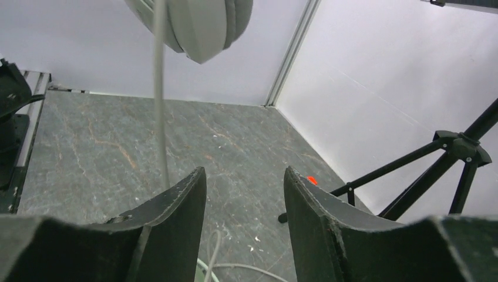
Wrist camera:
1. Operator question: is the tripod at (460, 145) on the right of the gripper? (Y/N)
Y
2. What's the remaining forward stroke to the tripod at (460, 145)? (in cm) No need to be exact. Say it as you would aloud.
Twelve centimetres
